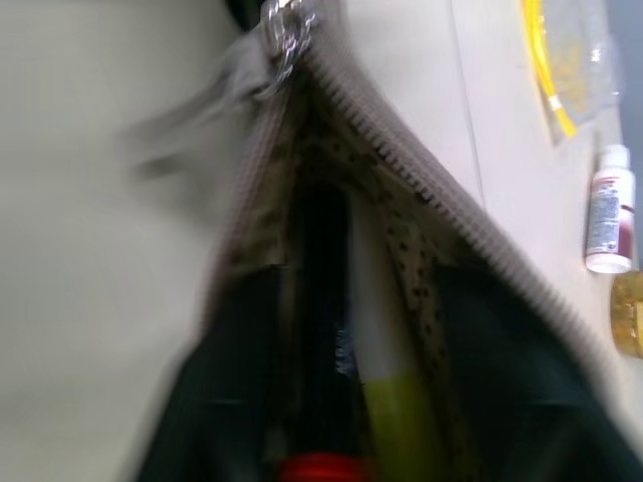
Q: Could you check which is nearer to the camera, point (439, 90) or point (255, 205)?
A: Point (255, 205) is closer to the camera.
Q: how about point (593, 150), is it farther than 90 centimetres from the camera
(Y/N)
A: N
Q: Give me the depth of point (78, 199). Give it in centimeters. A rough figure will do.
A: Point (78, 199) sits about 11 centimetres away.
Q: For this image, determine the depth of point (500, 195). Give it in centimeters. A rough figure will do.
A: Roughly 29 centimetres from the viewpoint.
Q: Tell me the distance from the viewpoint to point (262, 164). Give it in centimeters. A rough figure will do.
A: Its depth is about 9 centimetres.
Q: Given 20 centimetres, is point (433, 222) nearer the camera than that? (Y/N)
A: Y
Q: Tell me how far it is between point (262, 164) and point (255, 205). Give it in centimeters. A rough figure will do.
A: Straight line: 1 centimetre.
